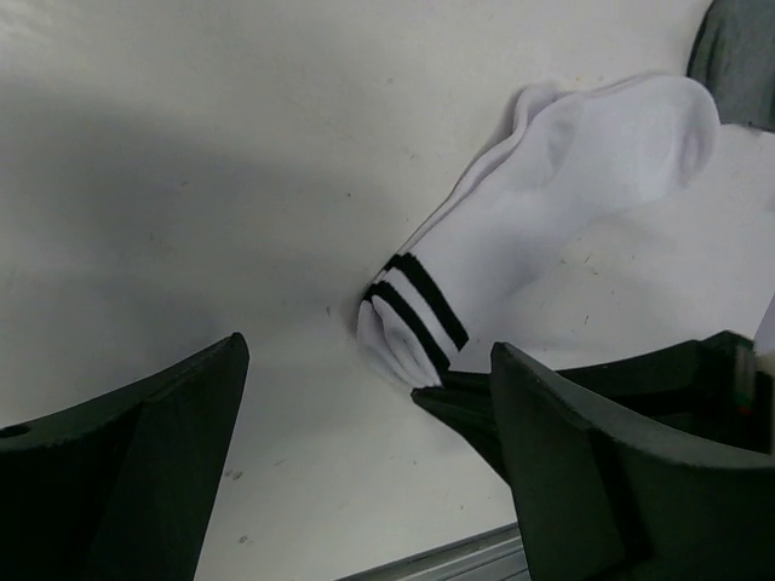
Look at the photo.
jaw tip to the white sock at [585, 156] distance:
20.8 cm.
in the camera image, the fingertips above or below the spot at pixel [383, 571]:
Above.
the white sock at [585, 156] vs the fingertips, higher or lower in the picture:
Higher.
